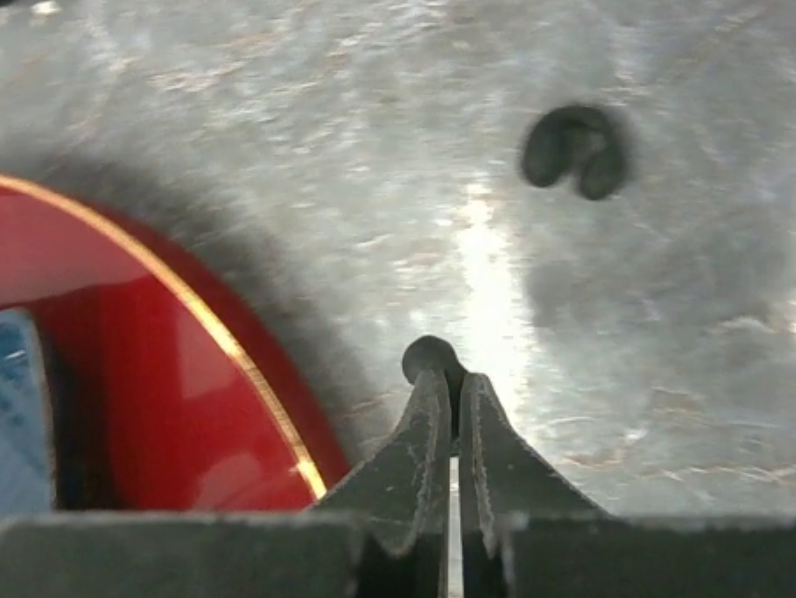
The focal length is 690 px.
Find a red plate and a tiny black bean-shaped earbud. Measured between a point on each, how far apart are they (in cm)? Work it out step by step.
Red plate: pixel (202, 415), depth ≈ 24.8 cm
Tiny black bean-shaped earbud: pixel (570, 138), depth ≈ 17.5 cm
Gap in the image plane ≈ 14.8 cm
Depth gap = 24.8 − 17.5 = 7.3 cm
Straight-line distance = √(gap in the image plane² + depth gap²) = √(14.8² + 7.3²) = 16.5 cm
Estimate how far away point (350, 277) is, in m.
0.215
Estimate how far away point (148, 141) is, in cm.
23.3
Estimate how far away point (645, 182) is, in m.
0.175
